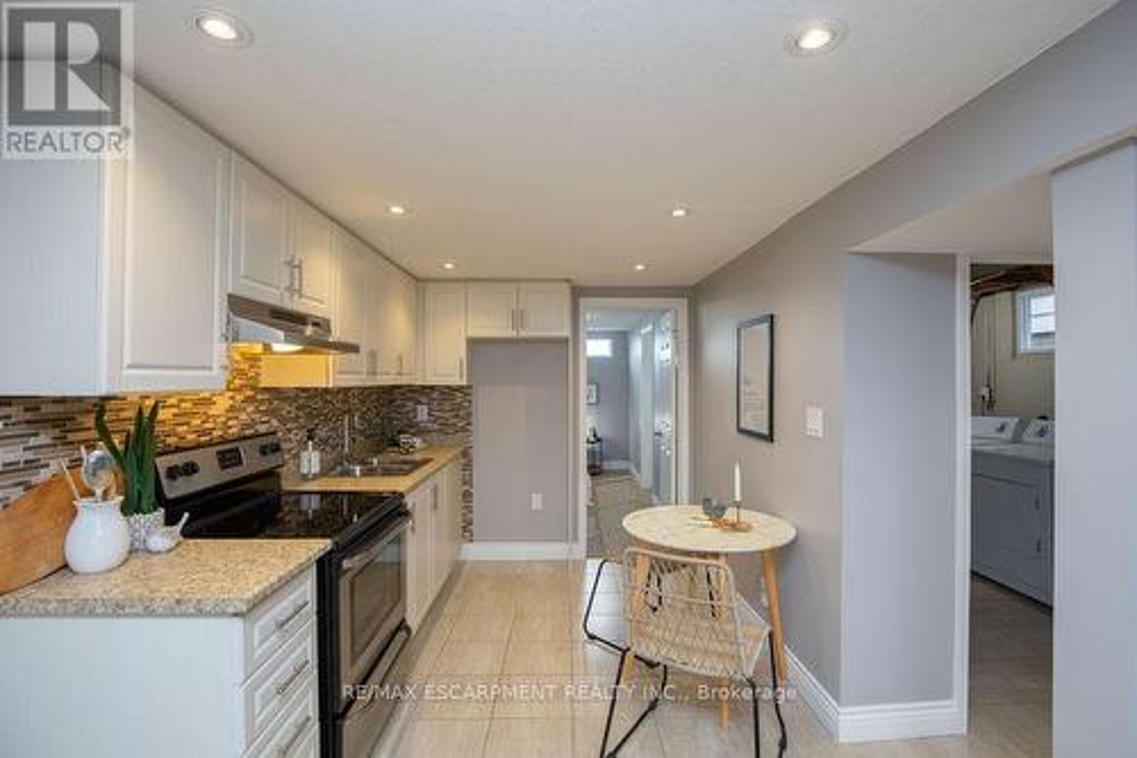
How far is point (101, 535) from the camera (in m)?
1.395
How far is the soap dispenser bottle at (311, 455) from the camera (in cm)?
291.6
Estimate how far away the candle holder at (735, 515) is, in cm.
251.6
